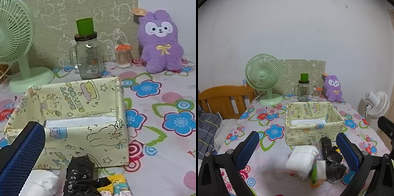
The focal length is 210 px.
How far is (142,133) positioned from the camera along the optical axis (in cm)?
39.9

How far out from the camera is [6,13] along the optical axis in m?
0.487

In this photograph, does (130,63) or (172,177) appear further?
(130,63)

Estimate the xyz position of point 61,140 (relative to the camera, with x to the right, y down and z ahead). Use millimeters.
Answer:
(-57, 65, 308)

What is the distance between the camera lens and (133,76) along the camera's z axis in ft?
2.052

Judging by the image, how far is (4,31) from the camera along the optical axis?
1.663 feet

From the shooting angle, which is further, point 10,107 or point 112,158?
point 10,107

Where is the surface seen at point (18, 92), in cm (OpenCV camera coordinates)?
(-26.4, -1.0, 64.8)

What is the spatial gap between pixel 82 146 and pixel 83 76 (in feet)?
1.217

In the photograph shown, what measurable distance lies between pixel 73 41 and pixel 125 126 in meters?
0.523

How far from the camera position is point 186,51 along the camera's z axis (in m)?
0.724

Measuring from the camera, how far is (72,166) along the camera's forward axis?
0.288 metres

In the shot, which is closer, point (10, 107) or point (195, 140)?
point (195, 140)

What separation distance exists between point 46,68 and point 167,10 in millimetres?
489

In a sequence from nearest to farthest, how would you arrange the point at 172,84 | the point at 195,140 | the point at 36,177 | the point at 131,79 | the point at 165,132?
1. the point at 36,177
2. the point at 195,140
3. the point at 165,132
4. the point at 172,84
5. the point at 131,79

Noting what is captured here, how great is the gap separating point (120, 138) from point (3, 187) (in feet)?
0.784

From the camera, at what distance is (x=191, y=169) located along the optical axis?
0.295m

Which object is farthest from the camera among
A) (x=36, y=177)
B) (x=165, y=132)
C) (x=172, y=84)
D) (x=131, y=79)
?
(x=131, y=79)

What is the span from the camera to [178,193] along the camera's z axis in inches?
10.45

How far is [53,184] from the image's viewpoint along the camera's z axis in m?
0.276

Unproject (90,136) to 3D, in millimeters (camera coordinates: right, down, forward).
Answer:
(-11, 57, 297)

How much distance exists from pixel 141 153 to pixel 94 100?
148mm

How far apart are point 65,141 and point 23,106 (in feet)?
0.426
